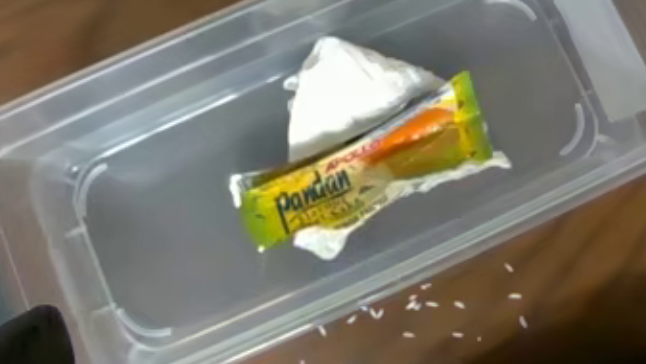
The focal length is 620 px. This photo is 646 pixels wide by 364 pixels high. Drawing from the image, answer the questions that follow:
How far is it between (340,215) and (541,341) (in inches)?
5.31

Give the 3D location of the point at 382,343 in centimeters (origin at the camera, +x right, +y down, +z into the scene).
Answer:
(3.4, 8.9, 34.9)

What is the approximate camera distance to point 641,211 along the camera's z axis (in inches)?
13.56

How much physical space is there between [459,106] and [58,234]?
0.232 metres

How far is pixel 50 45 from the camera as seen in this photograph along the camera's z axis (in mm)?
372

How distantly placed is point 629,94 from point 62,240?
1.031ft

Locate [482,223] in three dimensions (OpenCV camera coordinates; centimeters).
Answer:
(9.0, 2.3, 34.6)

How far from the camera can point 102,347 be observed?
0.354 metres

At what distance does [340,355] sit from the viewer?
351 mm

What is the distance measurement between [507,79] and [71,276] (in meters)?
0.268

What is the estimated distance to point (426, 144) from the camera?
1.038 ft

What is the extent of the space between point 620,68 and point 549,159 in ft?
0.219

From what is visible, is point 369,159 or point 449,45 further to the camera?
point 449,45

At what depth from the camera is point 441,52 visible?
0.353 m

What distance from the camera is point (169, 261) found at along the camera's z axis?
0.357 m

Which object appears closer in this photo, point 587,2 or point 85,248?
point 587,2

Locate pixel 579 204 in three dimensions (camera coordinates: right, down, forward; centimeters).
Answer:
(14.5, 1.2, 34.4)

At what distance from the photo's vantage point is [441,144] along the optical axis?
316mm

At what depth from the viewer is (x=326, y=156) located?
1.043 feet

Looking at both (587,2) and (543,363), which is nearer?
(587,2)

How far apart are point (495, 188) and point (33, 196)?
261 mm
